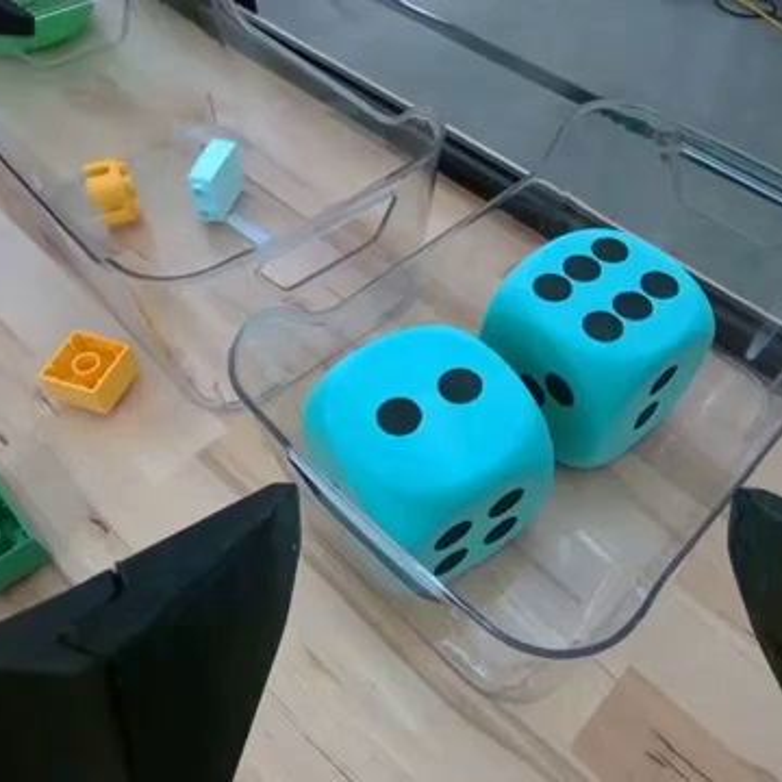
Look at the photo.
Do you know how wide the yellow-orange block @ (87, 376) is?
0.039 m

